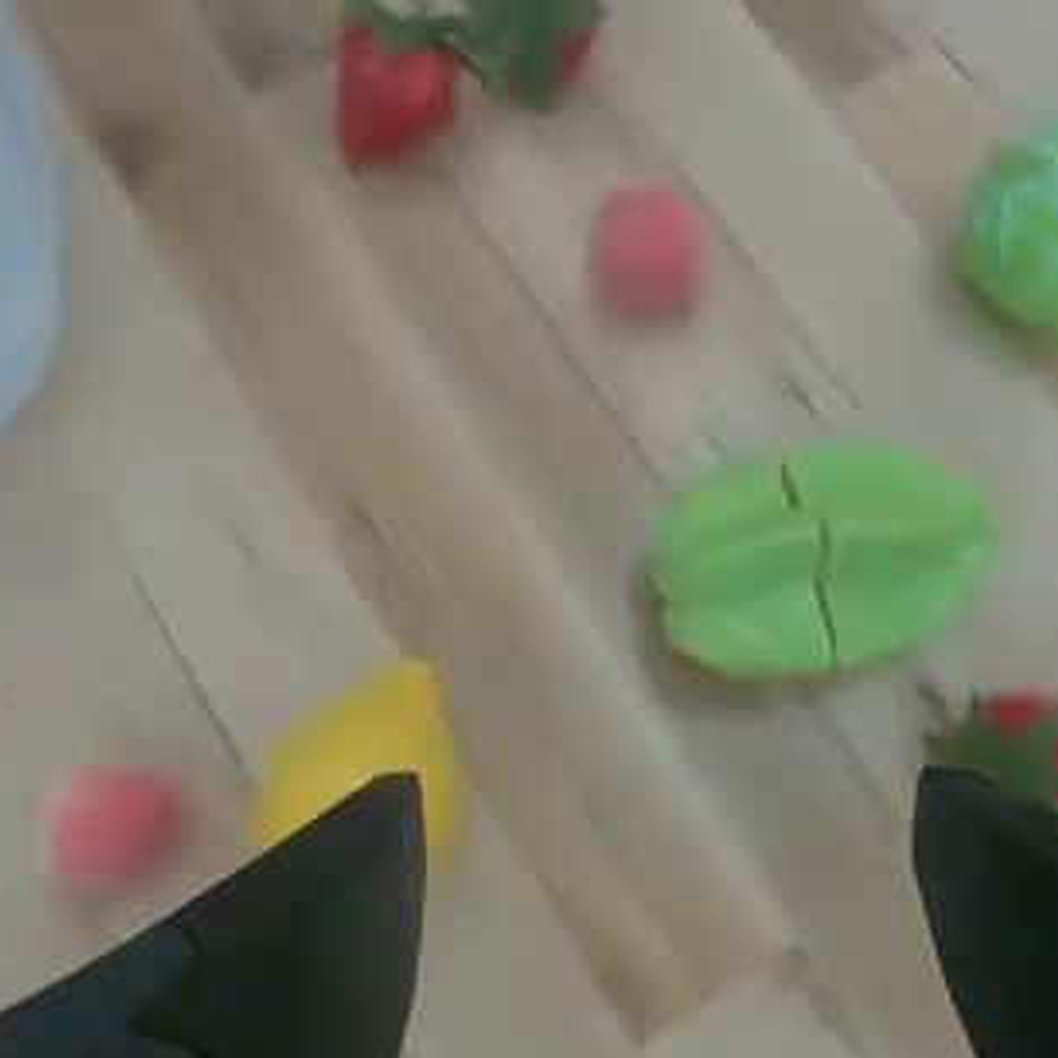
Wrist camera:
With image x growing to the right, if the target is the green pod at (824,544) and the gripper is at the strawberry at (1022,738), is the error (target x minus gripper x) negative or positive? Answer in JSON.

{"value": "negative"}

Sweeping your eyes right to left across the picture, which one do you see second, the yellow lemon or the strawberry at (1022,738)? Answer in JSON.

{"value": "the yellow lemon"}

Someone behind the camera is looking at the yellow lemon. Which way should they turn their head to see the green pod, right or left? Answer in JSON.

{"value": "right"}

